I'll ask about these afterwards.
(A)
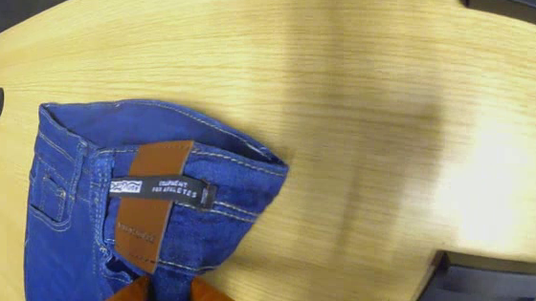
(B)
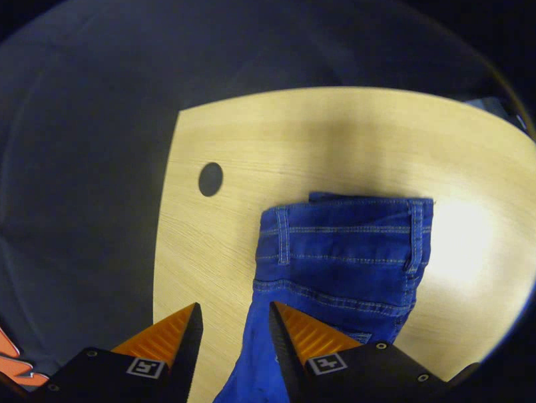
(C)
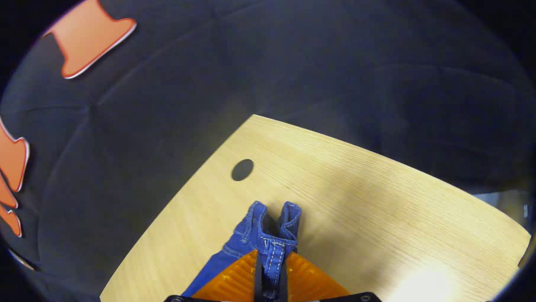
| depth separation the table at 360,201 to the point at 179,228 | 0.132 m. |
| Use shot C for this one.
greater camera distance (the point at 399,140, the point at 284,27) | The point at 399,140. |
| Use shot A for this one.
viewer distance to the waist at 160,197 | 0.135 m. |
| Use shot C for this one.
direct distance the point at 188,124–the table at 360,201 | 0.398 m. |
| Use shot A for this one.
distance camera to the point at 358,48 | 0.149 m. |
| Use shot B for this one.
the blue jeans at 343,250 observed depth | 0.190 m. |
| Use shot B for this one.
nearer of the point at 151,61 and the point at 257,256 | The point at 257,256. |
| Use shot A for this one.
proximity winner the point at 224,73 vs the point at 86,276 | The point at 224,73. |
